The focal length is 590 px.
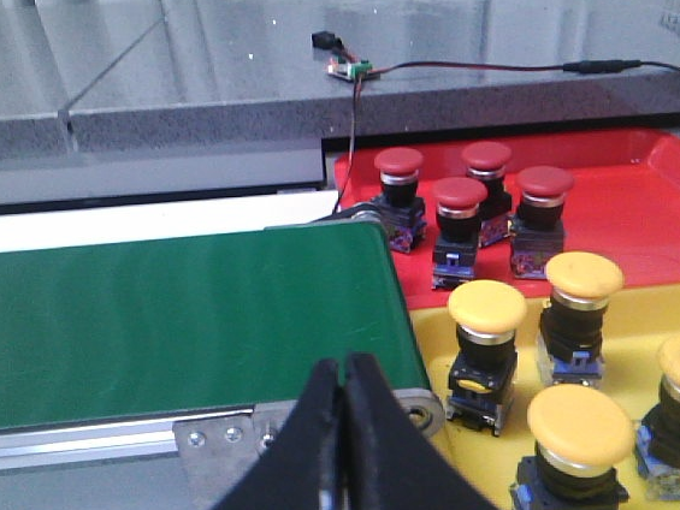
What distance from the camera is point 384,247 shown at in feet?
1.172

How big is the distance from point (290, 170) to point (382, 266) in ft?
0.876

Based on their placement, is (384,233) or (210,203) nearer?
(384,233)

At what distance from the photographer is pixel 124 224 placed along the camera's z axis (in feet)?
1.790

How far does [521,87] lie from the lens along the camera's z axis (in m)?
0.529

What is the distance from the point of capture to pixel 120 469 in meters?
0.316

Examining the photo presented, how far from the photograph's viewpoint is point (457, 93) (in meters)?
0.528

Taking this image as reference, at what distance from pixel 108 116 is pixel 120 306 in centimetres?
26.3

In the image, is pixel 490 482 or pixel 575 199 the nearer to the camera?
pixel 490 482

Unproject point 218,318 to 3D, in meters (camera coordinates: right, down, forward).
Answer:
(-0.062, 0.032, 0.304)

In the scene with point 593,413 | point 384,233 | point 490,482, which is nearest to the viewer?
point 593,413

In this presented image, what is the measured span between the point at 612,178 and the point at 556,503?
405mm

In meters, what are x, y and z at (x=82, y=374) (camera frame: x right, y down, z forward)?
(-0.118, 0.055, 0.275)

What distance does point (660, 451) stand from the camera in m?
0.270

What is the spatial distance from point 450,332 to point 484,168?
136 millimetres

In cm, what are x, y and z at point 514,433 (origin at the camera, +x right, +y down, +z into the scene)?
(9.3, 9.5, 31.9)

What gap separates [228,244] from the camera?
0.365 meters

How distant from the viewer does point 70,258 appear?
36.1cm

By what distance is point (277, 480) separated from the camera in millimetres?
75

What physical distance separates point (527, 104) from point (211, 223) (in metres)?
0.307

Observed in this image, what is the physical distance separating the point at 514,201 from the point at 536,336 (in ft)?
0.643

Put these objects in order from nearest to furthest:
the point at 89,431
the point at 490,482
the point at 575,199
the point at 89,431 → the point at 490,482 → the point at 575,199

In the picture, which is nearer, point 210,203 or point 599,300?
point 599,300
